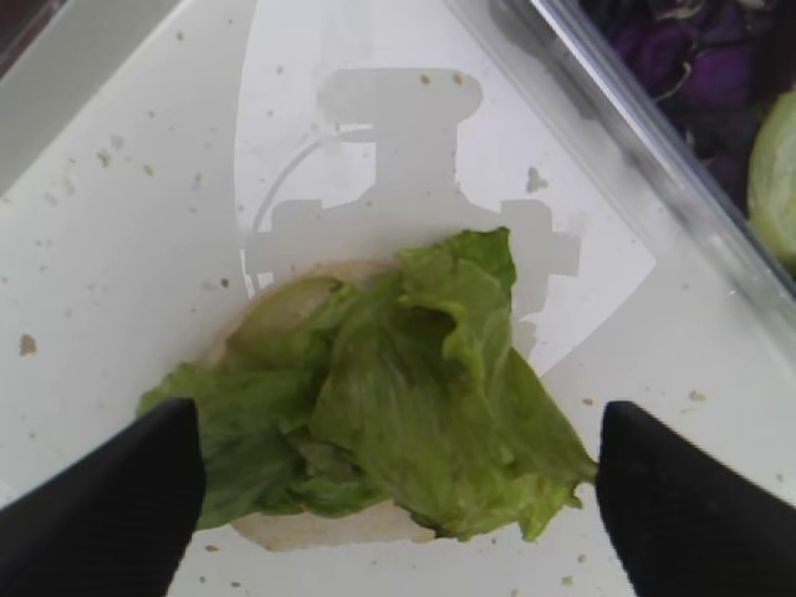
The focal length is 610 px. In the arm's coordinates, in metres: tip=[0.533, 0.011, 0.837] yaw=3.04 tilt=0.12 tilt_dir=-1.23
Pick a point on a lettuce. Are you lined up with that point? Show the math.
Lettuce: at (398, 387)
Spot straight below the gripper: (404, 404)
Gap right in the image ≈ -0.002 m
Gap up in the image ≈ 0.004 m
Image right, in the arm's axes = (cos(yaw), sin(yaw)) = (cos(3.04), sin(3.04)) = (-0.995, 0.101)
Image up, in the arm's axes = (-sin(yaw), cos(yaw)) = (-0.101, -0.995)
Move = gap right × image right + gap up × image up = -0.002 × (-0.995, 0.101) + 0.004 × (-0.101, -0.995) = (0.002, -0.004) m
Goal = tip + move = (0.533, 0.011) + (0.002, -0.004) = (0.535, 0.007) m
Length of the move = √(0.002² + (-0.004)²) = 0.004 m
Lined up (within 0.02 m)? 0.004 < 0.02, so yes
